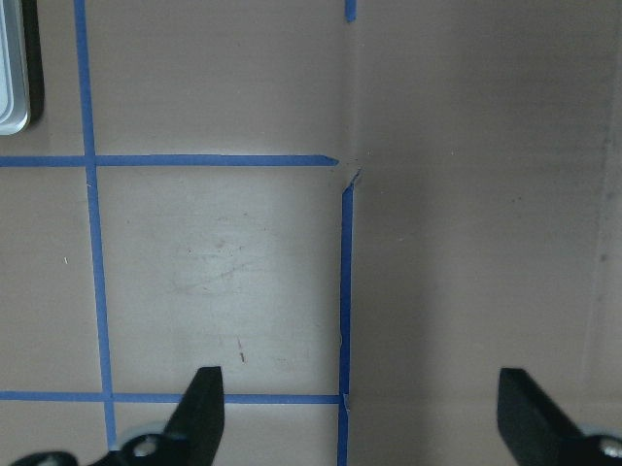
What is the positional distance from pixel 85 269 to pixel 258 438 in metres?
0.237

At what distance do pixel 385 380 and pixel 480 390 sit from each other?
0.311 feet

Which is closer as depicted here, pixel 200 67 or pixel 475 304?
pixel 200 67

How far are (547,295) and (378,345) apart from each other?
0.167 metres

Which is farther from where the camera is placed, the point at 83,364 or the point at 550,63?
the point at 83,364

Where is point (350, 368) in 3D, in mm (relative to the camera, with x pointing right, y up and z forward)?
(34, -134, 440)

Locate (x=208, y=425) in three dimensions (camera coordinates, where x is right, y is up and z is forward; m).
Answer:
(-0.031, -0.056, 0.130)

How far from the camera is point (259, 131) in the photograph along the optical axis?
1.332 ft

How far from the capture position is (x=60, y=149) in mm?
408

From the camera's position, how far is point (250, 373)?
0.441 meters

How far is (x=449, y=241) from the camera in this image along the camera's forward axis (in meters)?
0.421

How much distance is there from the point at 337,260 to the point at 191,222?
0.141 meters

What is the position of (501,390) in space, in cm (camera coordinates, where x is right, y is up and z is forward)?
(6.0, -5.1, 14.5)

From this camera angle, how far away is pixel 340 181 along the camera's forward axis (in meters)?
0.413

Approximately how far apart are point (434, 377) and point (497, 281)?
0.367ft

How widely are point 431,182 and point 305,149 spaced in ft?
0.389

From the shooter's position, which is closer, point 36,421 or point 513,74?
point 513,74

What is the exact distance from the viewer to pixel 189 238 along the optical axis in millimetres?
421

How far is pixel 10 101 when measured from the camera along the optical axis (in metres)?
0.382

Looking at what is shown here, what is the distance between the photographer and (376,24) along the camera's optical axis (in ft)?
1.288

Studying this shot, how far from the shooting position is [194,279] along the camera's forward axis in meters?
0.427
